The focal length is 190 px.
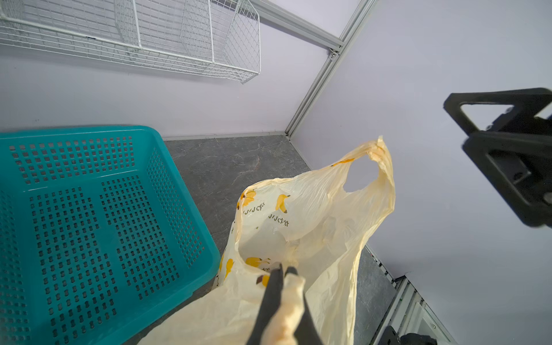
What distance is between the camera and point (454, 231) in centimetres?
58.5

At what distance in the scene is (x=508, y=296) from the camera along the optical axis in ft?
1.727

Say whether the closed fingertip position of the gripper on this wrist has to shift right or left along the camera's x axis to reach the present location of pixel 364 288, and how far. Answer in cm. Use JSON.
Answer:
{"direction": "right", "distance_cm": 25.7}

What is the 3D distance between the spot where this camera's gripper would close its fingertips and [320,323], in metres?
0.100

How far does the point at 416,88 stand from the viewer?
598mm

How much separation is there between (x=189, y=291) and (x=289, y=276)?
28.8 centimetres

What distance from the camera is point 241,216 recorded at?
24.3 centimetres

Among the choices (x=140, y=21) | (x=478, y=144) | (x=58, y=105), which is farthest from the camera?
(x=58, y=105)

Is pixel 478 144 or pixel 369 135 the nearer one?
pixel 478 144

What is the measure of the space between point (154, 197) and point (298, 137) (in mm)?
652

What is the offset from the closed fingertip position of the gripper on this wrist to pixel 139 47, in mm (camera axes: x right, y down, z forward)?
(-192, -208, 173)

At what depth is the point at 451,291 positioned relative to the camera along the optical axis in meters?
0.613

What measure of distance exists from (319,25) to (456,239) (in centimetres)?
74.6

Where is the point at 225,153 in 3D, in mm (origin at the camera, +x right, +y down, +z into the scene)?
(-183, -51, 661)

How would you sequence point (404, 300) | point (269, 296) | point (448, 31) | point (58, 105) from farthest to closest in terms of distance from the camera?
point (404, 300)
point (448, 31)
point (58, 105)
point (269, 296)

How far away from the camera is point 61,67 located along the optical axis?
371 mm

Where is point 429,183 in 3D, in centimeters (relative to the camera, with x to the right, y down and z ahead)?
(47.0, 4.1, 61.0)

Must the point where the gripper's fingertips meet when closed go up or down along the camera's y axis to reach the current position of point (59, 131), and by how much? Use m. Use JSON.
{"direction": "up", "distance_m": 0.115}

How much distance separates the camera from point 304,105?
872 millimetres

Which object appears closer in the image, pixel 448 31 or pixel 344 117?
pixel 448 31

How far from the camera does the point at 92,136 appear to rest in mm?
379

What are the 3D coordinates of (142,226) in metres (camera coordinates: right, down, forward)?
(-0.289, 0.113, 0.410)

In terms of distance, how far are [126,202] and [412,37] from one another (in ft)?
2.867

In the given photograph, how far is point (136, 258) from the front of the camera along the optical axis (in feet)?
1.224

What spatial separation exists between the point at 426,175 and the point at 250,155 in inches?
22.94

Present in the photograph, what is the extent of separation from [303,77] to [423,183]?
0.546 metres

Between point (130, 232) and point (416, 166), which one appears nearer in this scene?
point (130, 232)
